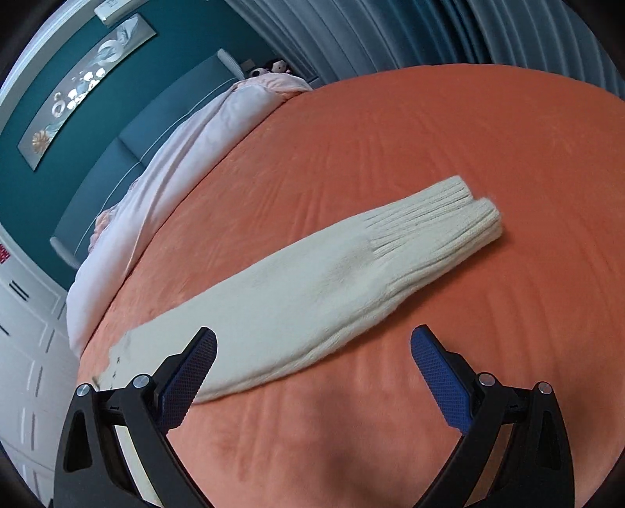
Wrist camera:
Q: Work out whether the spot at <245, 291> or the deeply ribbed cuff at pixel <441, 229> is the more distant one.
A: the spot at <245, 291>
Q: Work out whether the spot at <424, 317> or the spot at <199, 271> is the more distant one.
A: the spot at <199, 271>
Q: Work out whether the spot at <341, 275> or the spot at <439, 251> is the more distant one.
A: the spot at <341, 275>
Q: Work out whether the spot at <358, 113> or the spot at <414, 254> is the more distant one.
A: the spot at <358, 113>
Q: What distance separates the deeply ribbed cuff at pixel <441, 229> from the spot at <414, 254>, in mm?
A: approx. 24 mm
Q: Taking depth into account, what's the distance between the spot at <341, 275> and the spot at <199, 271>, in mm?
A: approx. 274 mm
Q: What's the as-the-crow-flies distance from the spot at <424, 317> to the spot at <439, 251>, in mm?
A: approx. 41 mm
